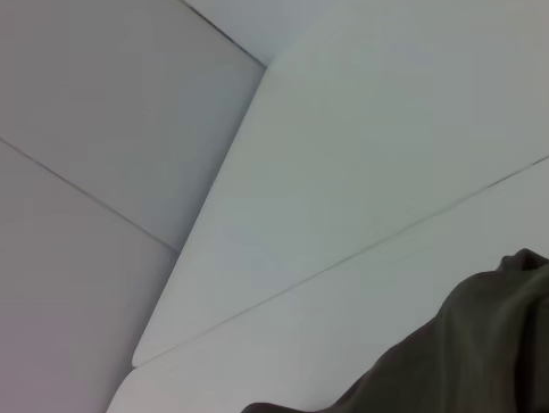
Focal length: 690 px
Question: Estimate how far from the lens the spot at pixel (376, 337) is. Use mm.
Answer: Roughly 426 millimeters

Question: The spot at pixel (17, 150) is how far from the camera (mm)?
Answer: Roughly 889 millimeters

Question: Which object, the spot at pixel (524, 383) or the spot at pixel (477, 58), has more distance to the camera?
Answer: The spot at pixel (477, 58)

Question: I'd like to know the distance between the spot at pixel (524, 383) and the spot at pixel (376, 337). Use mm.
Answer: Roughly 200 millimeters

Question: depth of the spot at pixel (309, 34)
Use mm.
Answer: Roughly 1075 millimeters

Question: how far is it the spot at pixel (17, 150) to the spot at pixel (306, 71)
Use mm.
Answer: Roughly 395 millimeters

Question: Work out which of the spot at pixel (306, 71) and the spot at pixel (67, 379) is closer to the camera.
Answer: The spot at pixel (67, 379)

Question: What's the distance between the spot at pixel (477, 58) and the spot at pixel (309, 34) (mm)?
Answer: Roughly 577 millimeters

